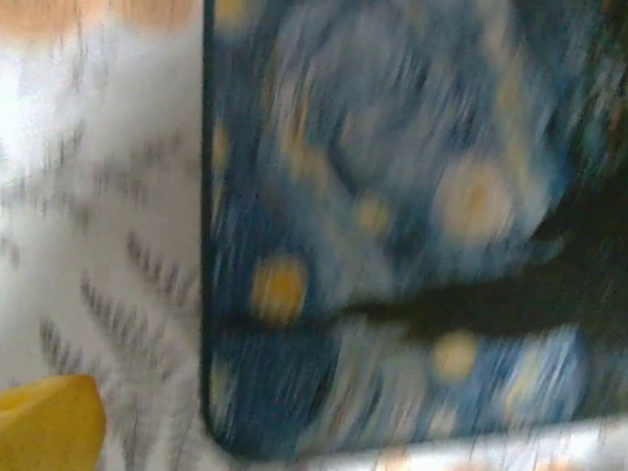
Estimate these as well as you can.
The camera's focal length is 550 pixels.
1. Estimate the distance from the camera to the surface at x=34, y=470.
The surface at x=34, y=470 sits 82 millimetres from the camera.
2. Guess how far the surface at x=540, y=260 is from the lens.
The depth of the surface at x=540, y=260 is 144 millimetres.
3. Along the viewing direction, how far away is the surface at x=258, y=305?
The depth at the surface at x=258, y=305 is 129 millimetres.
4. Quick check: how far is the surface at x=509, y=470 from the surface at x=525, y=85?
The surface at x=509, y=470 and the surface at x=525, y=85 are 156 millimetres apart.
